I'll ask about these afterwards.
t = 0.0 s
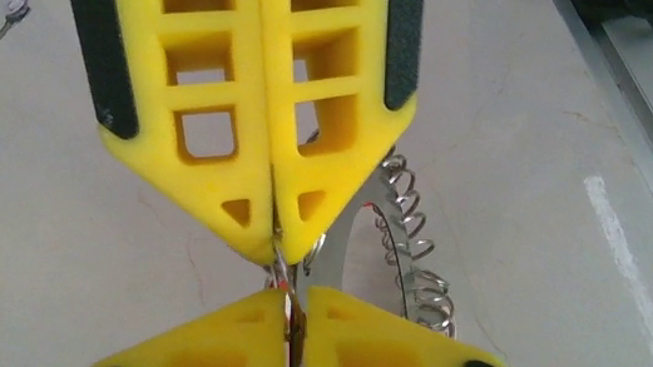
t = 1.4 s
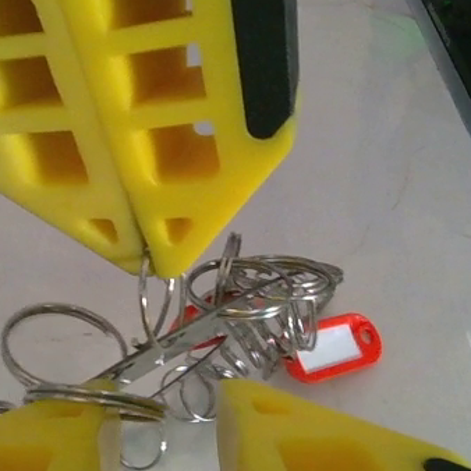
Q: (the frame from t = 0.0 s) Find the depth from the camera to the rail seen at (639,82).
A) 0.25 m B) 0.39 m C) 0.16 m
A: A
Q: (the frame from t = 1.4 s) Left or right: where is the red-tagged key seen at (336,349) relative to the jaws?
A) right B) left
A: A
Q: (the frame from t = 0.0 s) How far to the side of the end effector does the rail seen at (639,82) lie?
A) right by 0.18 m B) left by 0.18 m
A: A
